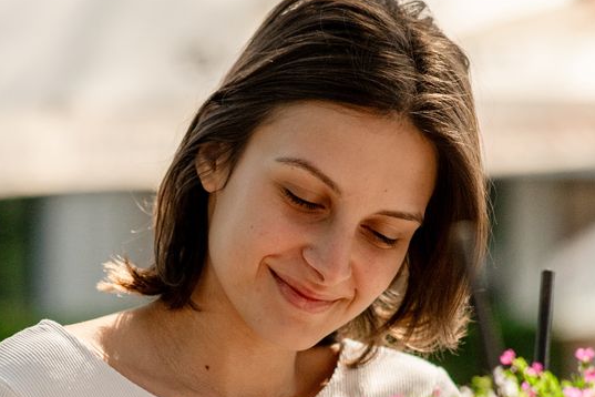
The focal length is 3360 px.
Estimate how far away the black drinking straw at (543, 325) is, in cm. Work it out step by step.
Endpoints: (549, 269), (540, 369)
True span: about 6.3 cm
Span in the image = sqrt((549 - 540)^2 + (369 - 269)^2) = 100 px
Depth = focal length * true span / span in the image = 3360 * 6.3 / 100 = 211.7 cm
